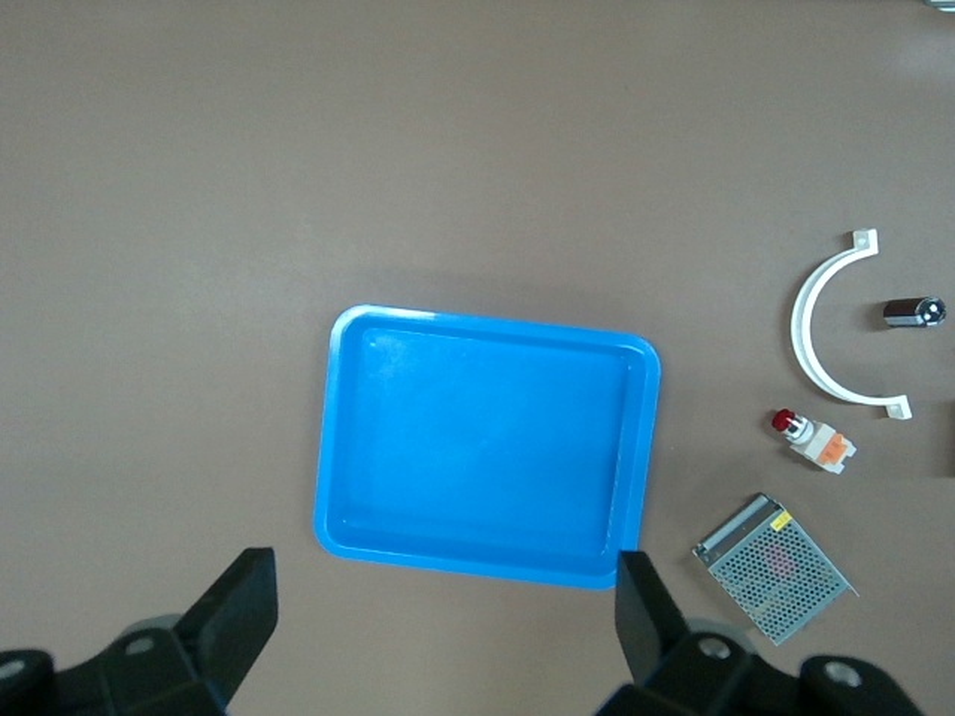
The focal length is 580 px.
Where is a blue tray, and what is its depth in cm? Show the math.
Position in the image: (485, 440)
Endpoints: (322, 429), (647, 465)
Apparent span = √((647 - 322)² + (465 - 429)²) = 327 px
Real span ≈ 33.1 cm
Distance = focal length · real span / apparent span = 580 · 33.1 / 327 = 58.7 cm
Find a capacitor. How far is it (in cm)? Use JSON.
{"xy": [922, 312], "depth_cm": 55.3}
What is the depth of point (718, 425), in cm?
61.1
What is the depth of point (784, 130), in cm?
59.1
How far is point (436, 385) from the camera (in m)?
0.610
